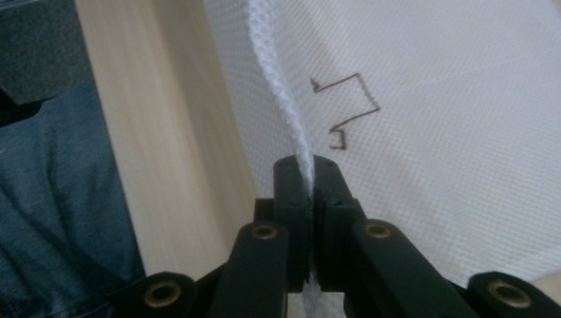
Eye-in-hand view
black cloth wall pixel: not in this picture
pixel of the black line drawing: (x=344, y=108)
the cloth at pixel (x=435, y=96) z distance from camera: 233 mm
